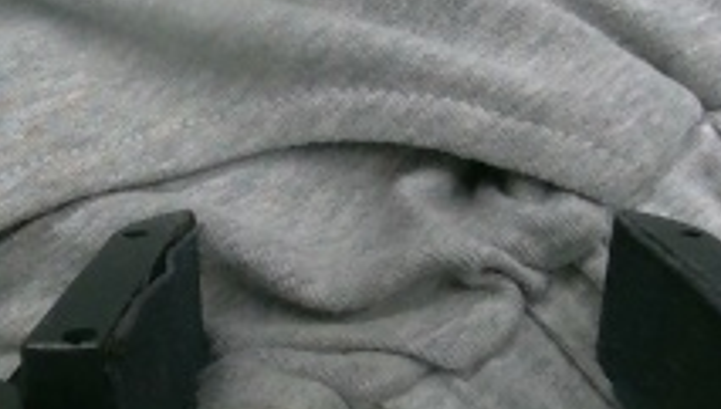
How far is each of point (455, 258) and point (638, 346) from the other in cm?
2.4

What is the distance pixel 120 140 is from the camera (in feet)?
0.33

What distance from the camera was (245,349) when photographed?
0.09m

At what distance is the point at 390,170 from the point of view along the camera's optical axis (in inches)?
4.11

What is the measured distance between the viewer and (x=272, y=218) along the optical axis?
0.321ft

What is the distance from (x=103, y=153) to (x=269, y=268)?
28 millimetres

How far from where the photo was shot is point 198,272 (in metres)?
0.09

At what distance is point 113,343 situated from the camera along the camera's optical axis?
2.57 inches

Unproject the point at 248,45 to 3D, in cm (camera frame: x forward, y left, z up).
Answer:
(10.5, 1.6, 2.3)

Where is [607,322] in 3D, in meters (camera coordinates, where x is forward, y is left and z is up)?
(0.093, -0.031, -0.015)

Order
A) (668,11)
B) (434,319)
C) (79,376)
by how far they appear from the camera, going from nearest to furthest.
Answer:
(79,376) < (434,319) < (668,11)

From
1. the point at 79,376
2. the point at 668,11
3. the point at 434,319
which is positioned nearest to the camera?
the point at 79,376

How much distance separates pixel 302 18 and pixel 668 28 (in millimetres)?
61

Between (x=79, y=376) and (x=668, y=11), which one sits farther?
(x=668, y=11)

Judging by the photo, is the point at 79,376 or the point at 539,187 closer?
the point at 79,376

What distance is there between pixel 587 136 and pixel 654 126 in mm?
11

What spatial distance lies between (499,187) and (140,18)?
0.06m

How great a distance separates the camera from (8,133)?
0.319 feet

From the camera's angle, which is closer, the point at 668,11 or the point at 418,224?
the point at 418,224

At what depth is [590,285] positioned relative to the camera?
0.10 meters

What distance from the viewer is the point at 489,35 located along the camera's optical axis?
0.368 feet

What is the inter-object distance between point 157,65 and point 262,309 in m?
0.04

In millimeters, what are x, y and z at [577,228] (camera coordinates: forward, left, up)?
(100, -29, -3)
